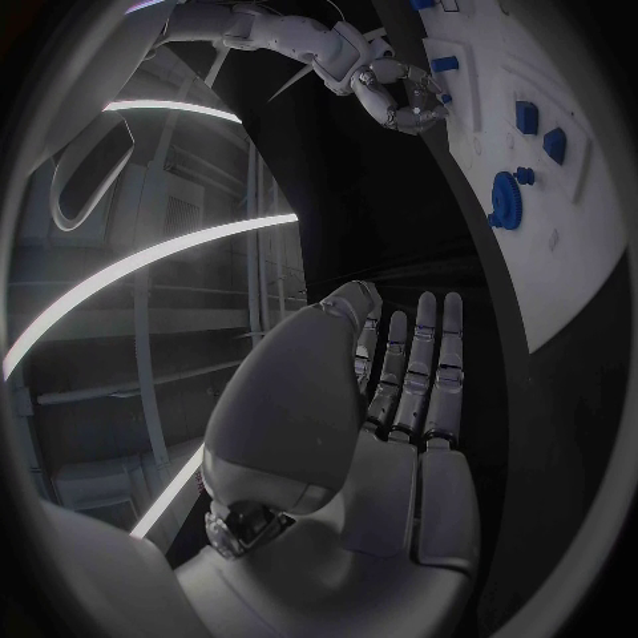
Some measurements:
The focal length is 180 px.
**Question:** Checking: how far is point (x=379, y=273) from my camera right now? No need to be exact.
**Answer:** 122 cm.

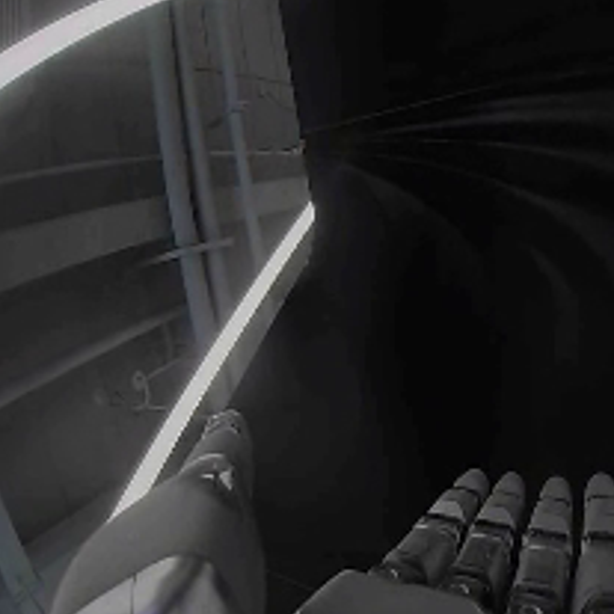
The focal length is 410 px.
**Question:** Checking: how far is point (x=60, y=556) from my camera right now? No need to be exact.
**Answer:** 184 cm.

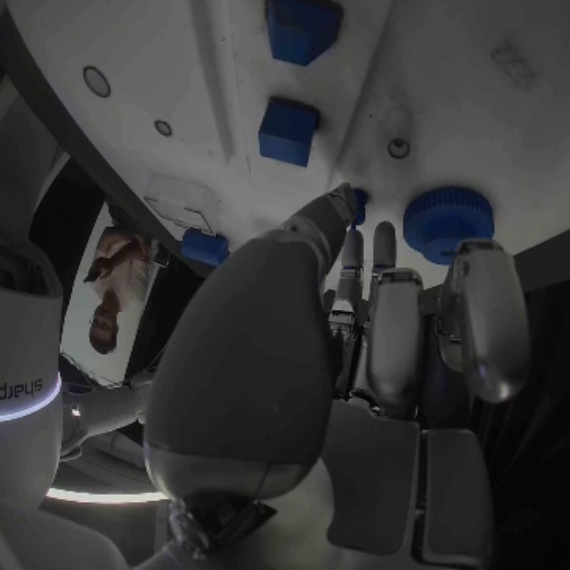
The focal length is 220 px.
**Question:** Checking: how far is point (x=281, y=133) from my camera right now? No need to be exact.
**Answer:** 7 cm.

